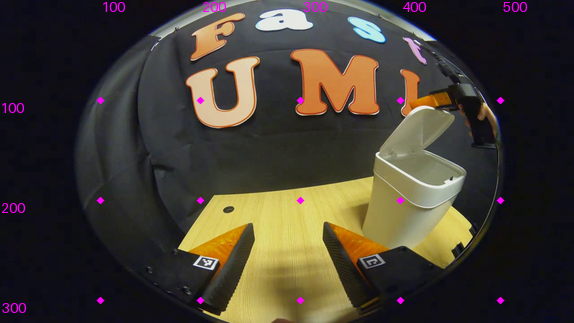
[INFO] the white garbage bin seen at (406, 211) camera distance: 19 centimetres
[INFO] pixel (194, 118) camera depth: 45 centimetres
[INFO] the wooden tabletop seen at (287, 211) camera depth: 57 centimetres
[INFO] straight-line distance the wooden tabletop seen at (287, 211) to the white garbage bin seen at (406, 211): 46 centimetres
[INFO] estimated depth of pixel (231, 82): 40 centimetres
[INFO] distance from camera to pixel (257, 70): 39 centimetres
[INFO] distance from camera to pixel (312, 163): 61 centimetres
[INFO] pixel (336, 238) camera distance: 11 centimetres
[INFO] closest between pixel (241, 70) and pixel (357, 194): Pixel (241, 70)
